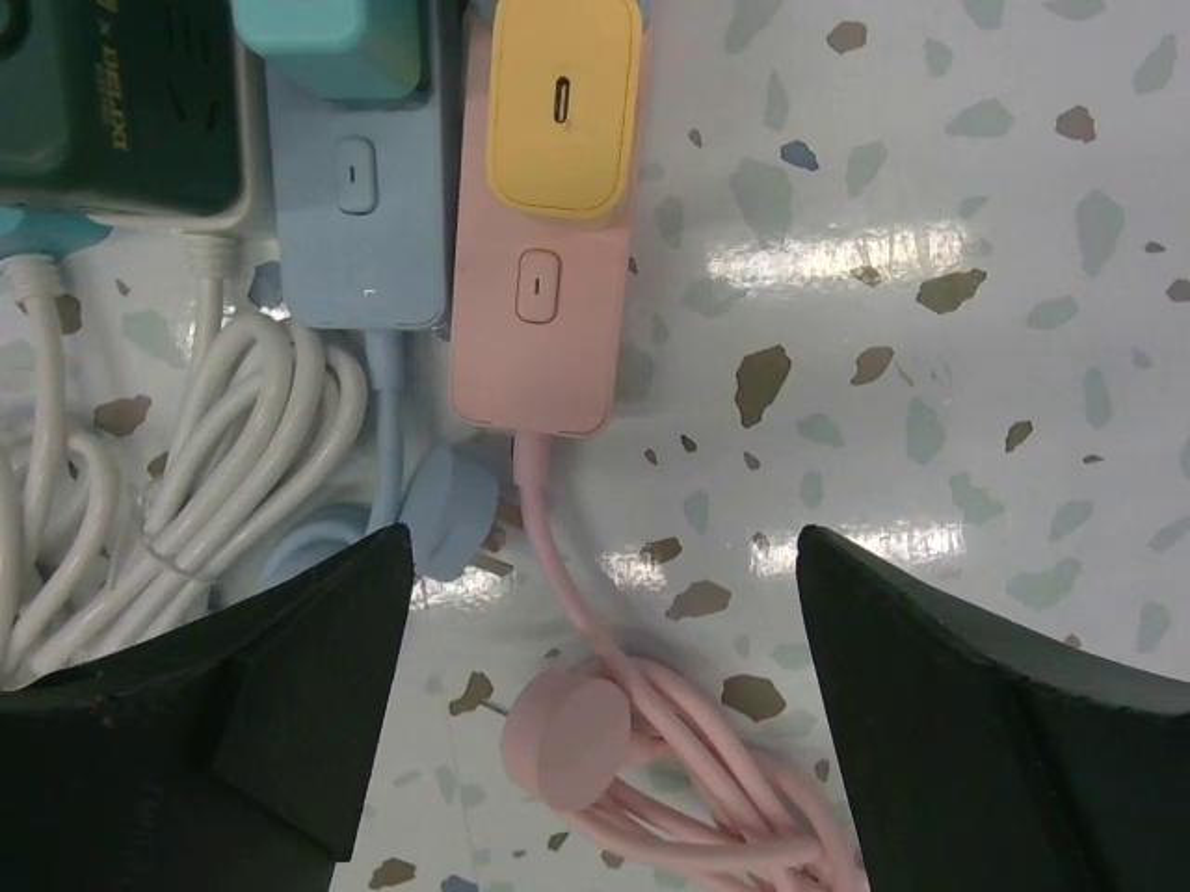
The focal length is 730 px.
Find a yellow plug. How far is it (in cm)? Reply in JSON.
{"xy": [564, 54], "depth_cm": 13.3}
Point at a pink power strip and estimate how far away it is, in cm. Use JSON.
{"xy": [540, 283], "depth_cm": 18.4}
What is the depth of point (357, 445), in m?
0.225
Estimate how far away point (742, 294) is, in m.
0.209
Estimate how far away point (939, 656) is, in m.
0.087
